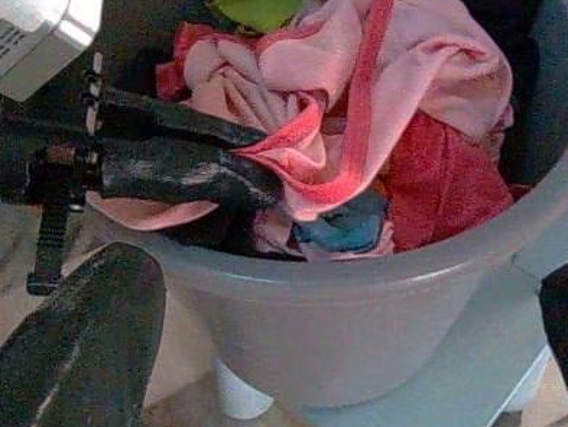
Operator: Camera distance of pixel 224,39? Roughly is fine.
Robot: 36 cm
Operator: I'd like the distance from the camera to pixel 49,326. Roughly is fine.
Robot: 7 cm
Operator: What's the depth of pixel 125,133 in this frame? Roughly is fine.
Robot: 24 cm
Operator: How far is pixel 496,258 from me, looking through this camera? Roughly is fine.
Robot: 22 cm
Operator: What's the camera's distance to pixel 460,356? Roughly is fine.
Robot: 50 cm
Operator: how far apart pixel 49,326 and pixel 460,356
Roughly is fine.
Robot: 47 cm
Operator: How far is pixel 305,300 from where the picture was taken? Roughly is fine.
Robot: 21 cm
